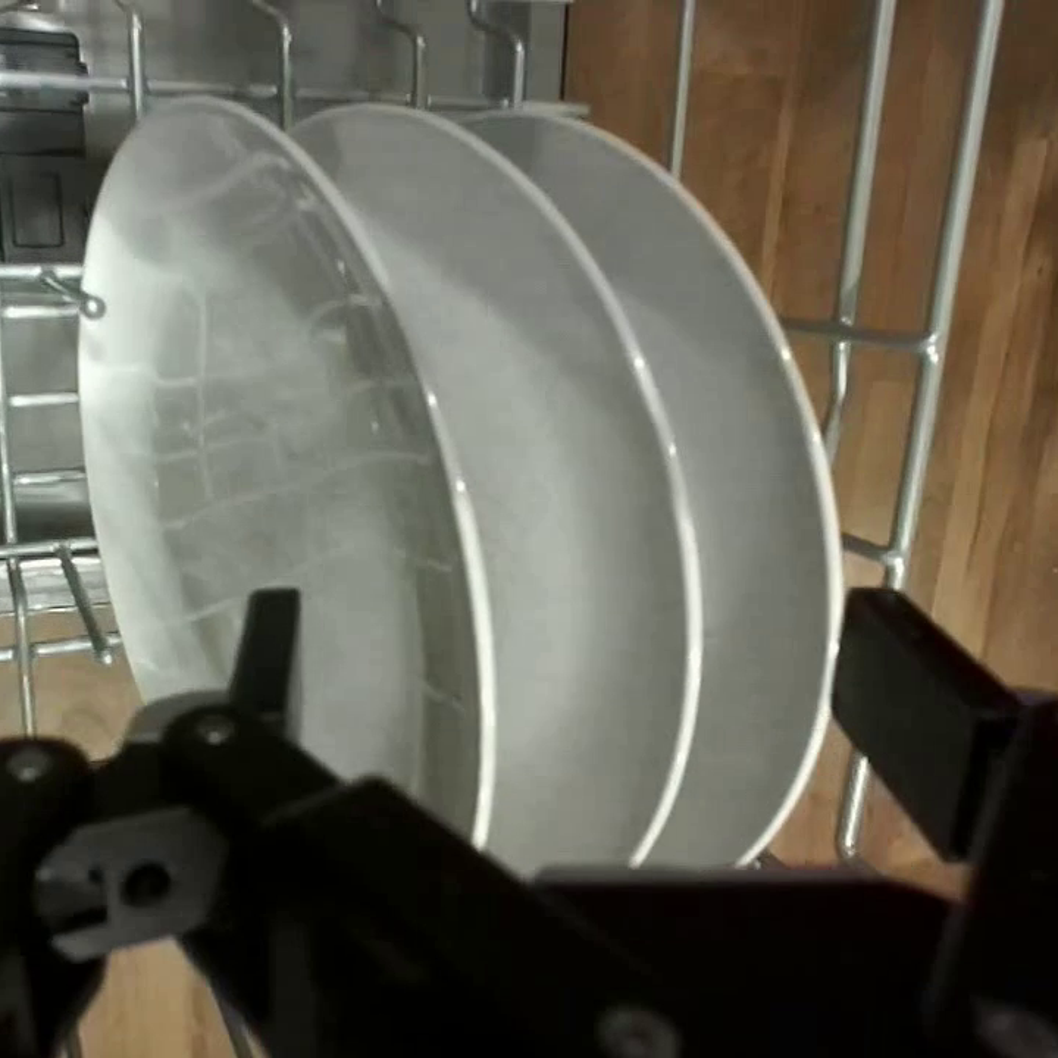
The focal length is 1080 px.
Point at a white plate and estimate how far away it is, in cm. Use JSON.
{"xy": [694, 299], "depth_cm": 20.6}
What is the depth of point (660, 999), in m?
0.07
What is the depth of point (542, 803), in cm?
23.1
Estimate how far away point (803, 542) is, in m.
0.20
